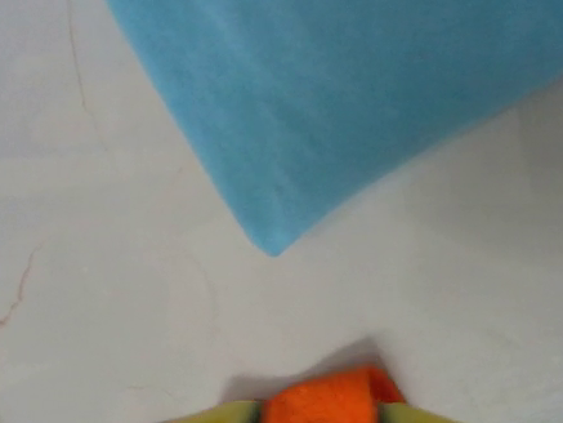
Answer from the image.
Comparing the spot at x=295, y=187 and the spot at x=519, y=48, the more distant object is the spot at x=295, y=187.
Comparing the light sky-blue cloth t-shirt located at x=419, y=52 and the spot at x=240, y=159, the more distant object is the spot at x=240, y=159.
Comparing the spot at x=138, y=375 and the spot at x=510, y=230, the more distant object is the spot at x=138, y=375.
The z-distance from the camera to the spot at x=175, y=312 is 6.8 inches.
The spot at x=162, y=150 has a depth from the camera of 6.5 inches.
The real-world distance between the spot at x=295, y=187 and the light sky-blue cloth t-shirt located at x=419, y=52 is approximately 1.7 inches.
